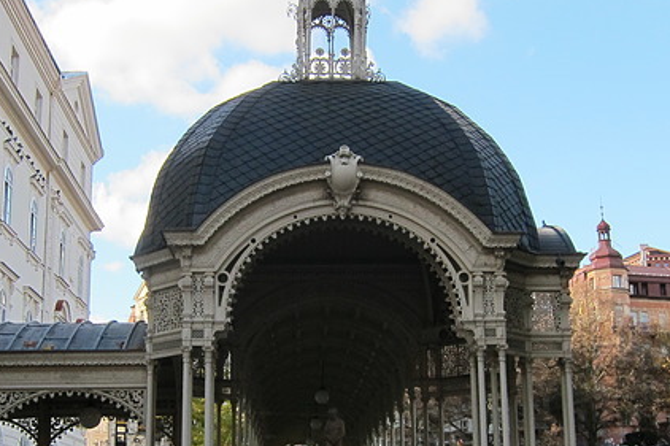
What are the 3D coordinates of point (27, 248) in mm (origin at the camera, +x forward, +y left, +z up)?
(37020, 11278, -937)

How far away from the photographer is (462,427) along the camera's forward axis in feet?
170

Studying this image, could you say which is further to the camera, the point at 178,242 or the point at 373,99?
the point at 373,99

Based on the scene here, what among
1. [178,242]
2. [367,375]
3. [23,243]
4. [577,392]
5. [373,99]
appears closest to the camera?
[178,242]

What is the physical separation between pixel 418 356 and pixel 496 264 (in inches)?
183

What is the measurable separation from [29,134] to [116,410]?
22036mm

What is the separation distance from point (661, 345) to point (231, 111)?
51470 millimetres

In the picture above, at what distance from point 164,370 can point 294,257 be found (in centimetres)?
296

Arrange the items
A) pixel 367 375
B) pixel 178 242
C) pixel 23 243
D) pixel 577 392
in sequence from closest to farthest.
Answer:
pixel 178 242 < pixel 367 375 < pixel 23 243 < pixel 577 392

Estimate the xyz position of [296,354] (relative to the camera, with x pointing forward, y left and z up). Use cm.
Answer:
(2239, 87, -294)

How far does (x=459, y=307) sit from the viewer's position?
1417cm

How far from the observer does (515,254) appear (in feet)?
48.5

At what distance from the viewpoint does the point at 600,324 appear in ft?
202

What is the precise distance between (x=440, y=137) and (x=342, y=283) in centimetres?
327

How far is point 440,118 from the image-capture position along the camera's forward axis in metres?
16.3

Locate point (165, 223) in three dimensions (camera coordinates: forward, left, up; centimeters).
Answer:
(1558, 260, 0)

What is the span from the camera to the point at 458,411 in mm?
51782

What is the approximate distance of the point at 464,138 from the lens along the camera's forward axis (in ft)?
52.1

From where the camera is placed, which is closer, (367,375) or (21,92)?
(367,375)

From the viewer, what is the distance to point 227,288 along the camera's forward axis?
552 inches

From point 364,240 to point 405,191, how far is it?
9.76 feet

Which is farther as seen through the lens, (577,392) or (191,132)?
(577,392)

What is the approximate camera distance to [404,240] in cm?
1444
